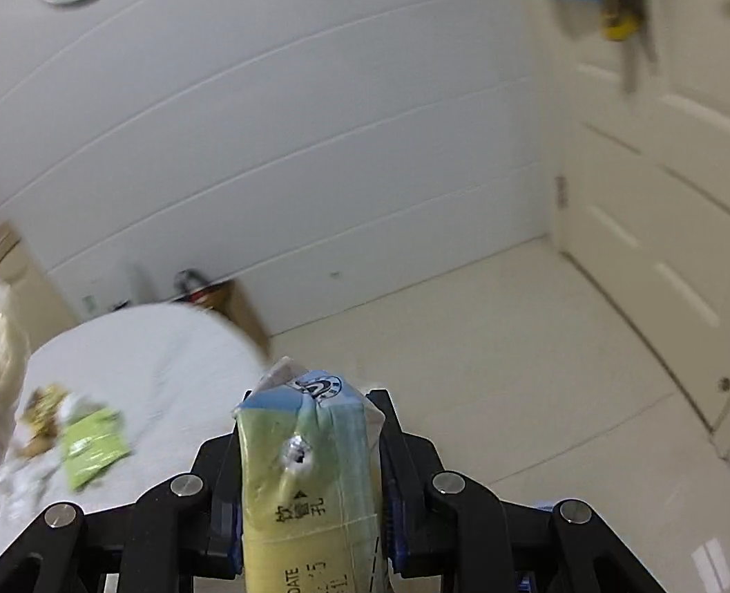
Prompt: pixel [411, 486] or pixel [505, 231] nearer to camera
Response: pixel [411, 486]

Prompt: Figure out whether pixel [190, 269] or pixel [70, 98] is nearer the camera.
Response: pixel [70, 98]

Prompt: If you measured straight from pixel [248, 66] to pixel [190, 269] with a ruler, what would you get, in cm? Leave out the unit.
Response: 64.6

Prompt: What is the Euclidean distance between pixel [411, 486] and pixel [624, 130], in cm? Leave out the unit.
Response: 101.3

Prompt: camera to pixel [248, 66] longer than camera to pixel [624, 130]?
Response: Yes.

